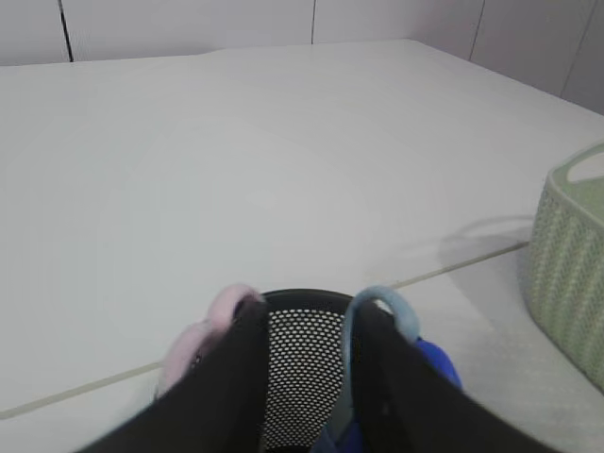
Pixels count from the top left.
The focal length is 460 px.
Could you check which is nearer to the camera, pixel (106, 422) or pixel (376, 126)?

pixel (106, 422)

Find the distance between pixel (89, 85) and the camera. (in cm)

58.6

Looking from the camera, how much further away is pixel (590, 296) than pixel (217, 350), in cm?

14.9

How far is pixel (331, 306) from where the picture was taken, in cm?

15.7

